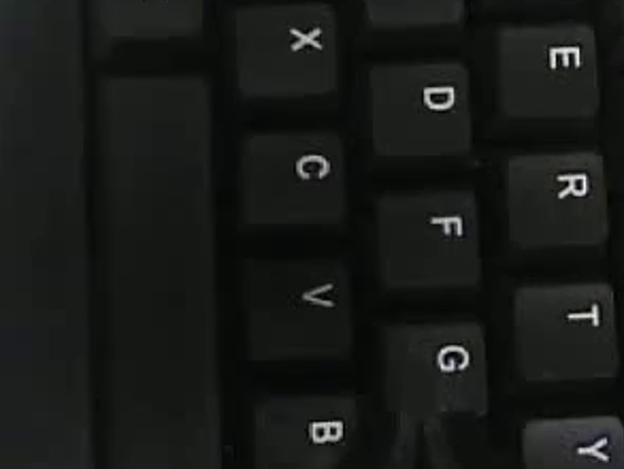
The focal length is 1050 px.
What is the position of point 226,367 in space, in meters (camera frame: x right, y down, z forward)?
(-0.012, 0.019, 0.151)

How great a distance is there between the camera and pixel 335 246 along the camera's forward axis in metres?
0.152

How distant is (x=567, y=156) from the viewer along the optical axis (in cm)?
15.0

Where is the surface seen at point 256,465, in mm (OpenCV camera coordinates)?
(-8, 32, 147)

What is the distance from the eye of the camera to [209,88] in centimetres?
15.4

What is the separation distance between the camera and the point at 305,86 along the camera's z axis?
153 millimetres

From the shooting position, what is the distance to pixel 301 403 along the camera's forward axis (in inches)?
5.83

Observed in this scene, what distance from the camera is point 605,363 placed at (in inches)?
5.77

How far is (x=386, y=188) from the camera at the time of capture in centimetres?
15.3

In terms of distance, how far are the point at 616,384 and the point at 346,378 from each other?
39 mm

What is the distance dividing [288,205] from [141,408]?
35 millimetres

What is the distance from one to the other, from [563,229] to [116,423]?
0.069 m

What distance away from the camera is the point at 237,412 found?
15.0 centimetres

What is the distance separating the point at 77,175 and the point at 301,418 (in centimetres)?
4.8

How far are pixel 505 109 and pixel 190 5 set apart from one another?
4.8cm

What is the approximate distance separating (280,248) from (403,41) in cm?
3.5

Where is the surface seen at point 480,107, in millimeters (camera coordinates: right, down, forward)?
(25, -19, 153)

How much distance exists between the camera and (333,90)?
153 millimetres
